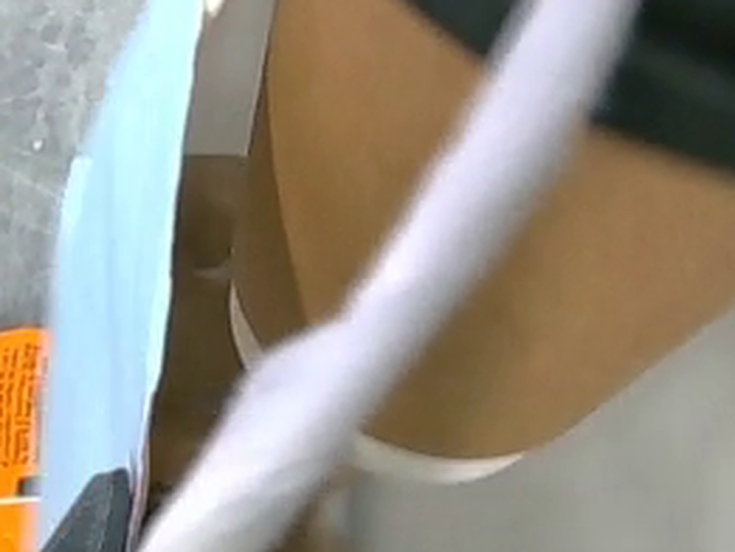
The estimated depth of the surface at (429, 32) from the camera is 11.0 cm.
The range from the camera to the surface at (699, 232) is 11.5 cm.
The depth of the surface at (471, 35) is 10.4 cm.
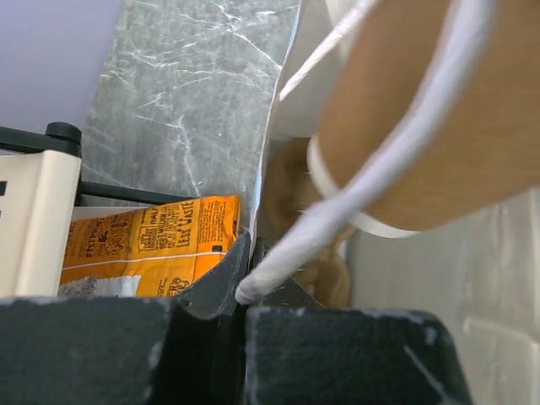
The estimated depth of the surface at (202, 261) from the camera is 38.2 cm.
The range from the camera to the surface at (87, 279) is 41.8 cm.
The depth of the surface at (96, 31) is 57.5 cm.
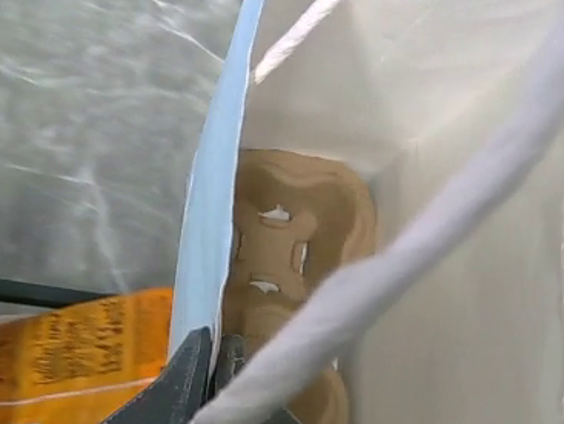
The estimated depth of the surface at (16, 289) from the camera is 44.3 cm.
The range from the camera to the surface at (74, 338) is 44.4 cm.
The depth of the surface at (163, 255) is 51.3 cm.
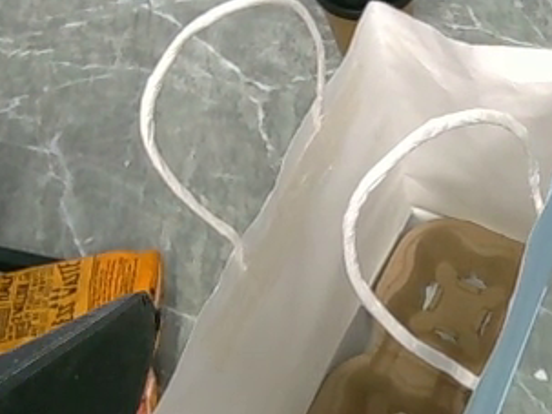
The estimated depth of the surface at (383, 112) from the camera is 37.0 cm.
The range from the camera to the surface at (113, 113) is 68.7 cm.
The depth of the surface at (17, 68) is 73.8 cm.
